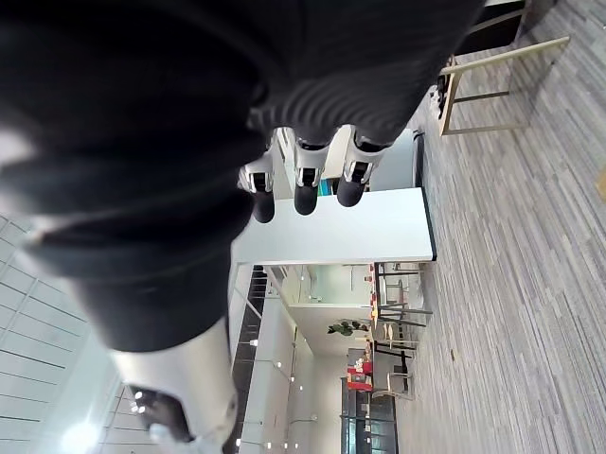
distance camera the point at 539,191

roughly 1.220 meters

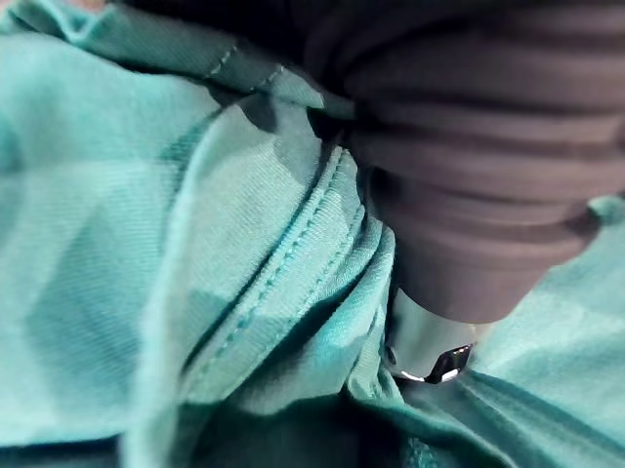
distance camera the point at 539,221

roughly 0.071 meters

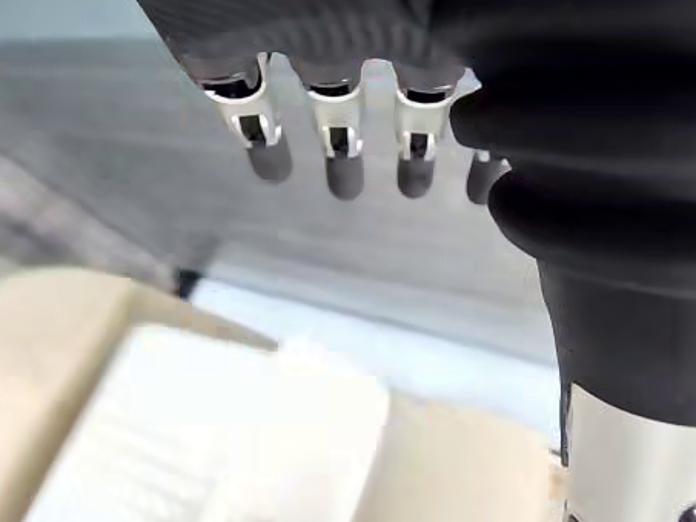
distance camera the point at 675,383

roughly 0.070 meters

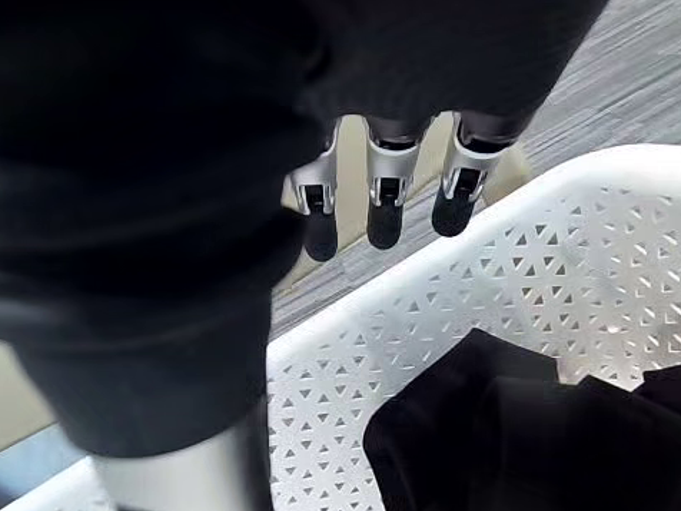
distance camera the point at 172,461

roughly 0.065 meters

